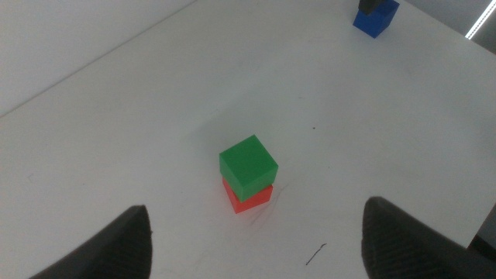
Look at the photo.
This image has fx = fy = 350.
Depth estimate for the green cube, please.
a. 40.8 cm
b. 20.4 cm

a. 40.8 cm

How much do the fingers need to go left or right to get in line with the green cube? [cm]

left: 0.3 cm

